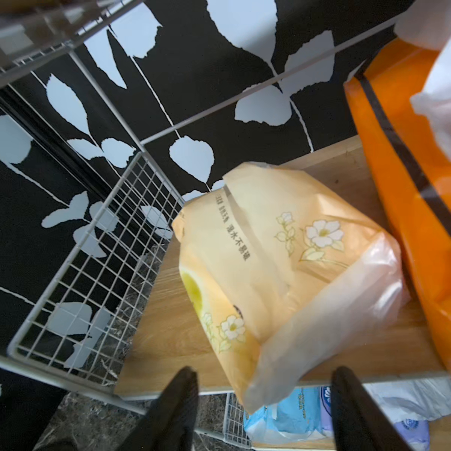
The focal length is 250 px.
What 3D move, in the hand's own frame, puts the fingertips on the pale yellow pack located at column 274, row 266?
right 0.2 inches, up 0.9 inches, forward 1.4 inches
